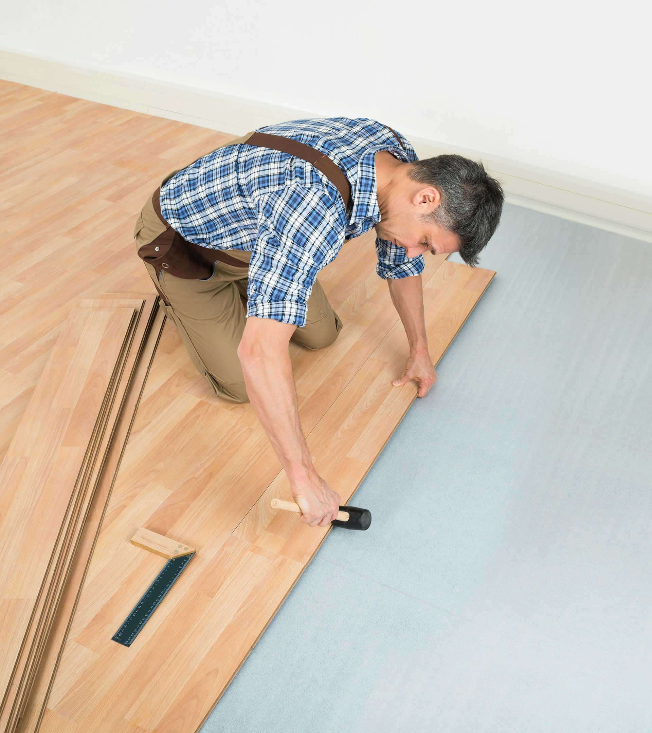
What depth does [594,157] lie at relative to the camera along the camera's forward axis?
11.3 ft

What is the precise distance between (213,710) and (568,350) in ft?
6.50

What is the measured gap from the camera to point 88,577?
6.05 feet

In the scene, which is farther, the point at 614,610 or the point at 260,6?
the point at 260,6

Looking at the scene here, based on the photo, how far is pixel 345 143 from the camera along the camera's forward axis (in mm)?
1665

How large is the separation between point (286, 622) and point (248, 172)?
1.28 meters

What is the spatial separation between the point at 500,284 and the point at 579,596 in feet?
5.28

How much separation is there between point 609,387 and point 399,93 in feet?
7.59

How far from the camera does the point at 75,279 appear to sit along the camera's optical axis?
2986mm

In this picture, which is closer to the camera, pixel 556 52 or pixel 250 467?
pixel 250 467

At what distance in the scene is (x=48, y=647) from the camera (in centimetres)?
168

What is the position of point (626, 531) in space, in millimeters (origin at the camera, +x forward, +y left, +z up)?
(2006, -984, -542)

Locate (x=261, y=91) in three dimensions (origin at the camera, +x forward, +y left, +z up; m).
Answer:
(4.27, 0.45, 1.92)

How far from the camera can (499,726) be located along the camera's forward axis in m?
1.59

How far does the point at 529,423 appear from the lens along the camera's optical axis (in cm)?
235

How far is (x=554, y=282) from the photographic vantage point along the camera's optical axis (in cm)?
304

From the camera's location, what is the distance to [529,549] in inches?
77.2

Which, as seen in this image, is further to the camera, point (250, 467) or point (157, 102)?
point (157, 102)

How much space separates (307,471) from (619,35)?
2852 mm

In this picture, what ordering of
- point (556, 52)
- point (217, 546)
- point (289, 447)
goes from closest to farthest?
1. point (289, 447)
2. point (217, 546)
3. point (556, 52)

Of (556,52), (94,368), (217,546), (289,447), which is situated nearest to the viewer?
(289,447)

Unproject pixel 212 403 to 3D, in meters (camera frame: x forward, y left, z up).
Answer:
(2.39, 0.44, -0.15)

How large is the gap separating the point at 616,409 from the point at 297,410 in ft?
4.68
